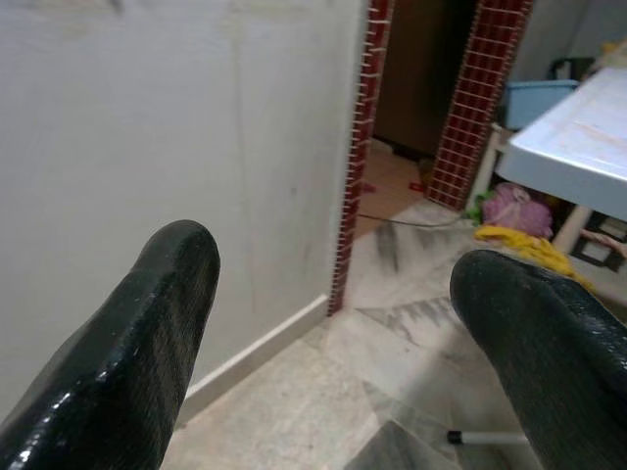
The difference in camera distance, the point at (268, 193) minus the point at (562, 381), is 735 mm.
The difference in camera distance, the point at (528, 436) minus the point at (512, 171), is -383 mm.
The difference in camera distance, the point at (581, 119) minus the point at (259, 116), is -111 mm.
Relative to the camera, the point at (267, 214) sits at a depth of 820 mm.
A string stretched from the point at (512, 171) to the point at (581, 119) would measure 240 mm.
